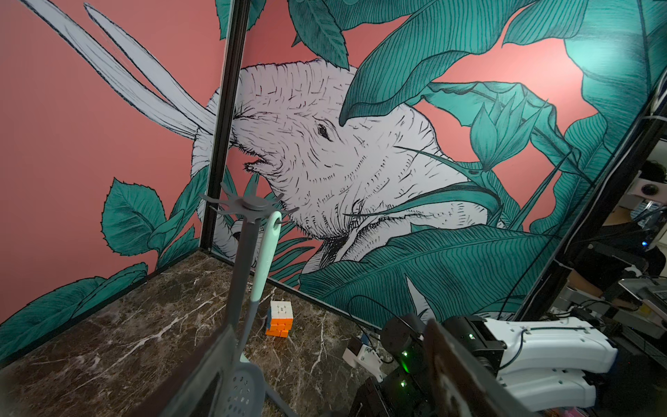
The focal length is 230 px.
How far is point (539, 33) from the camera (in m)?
0.523
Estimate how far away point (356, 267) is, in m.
0.766
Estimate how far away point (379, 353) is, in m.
0.481
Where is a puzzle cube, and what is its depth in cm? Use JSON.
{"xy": [279, 320], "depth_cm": 57.5}
